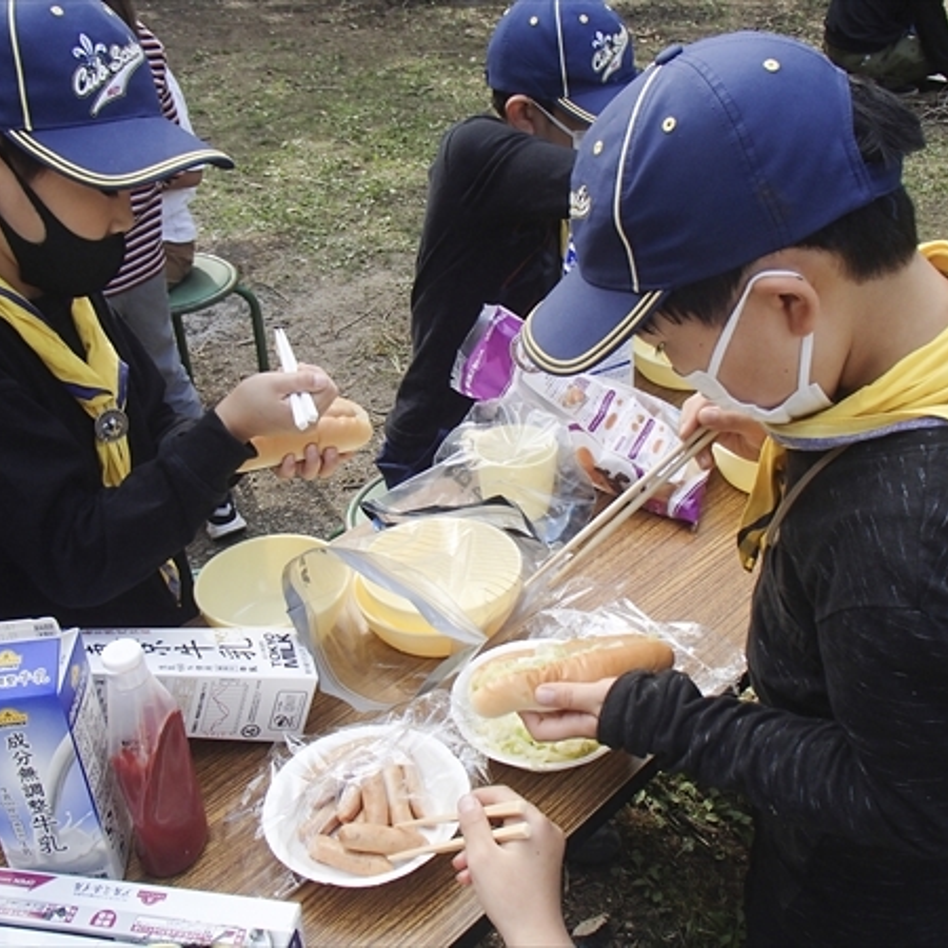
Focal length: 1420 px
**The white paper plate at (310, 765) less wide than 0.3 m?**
yes

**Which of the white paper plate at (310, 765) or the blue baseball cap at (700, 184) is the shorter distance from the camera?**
the blue baseball cap

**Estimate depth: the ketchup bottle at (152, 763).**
roughly 1.081 m

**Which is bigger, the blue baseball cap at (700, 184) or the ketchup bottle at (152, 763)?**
the blue baseball cap

